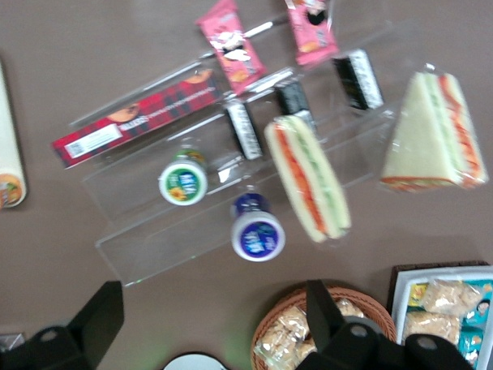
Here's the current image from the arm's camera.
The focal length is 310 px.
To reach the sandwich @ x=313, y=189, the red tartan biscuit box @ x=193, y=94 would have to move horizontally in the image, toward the right.
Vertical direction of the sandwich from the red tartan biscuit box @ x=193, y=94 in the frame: down
